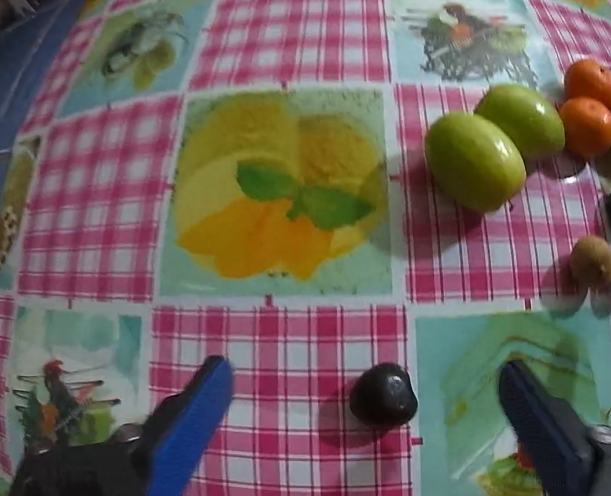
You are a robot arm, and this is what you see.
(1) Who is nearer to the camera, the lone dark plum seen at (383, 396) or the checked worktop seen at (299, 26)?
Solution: The lone dark plum.
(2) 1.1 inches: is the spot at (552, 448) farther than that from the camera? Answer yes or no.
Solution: Yes.
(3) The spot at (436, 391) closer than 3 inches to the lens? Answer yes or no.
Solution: No.
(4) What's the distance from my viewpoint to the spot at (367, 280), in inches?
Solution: 6.2 inches.
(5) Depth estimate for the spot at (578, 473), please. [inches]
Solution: 1.8 inches.
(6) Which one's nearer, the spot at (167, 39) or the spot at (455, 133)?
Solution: The spot at (455, 133).
